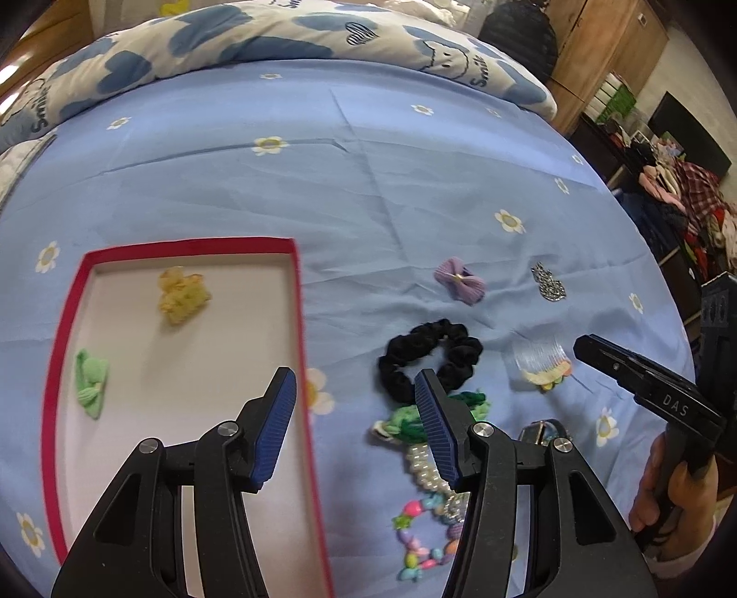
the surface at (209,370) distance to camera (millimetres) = 179
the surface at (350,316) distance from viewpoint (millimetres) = 222
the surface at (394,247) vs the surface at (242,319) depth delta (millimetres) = 61
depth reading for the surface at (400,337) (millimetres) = 192
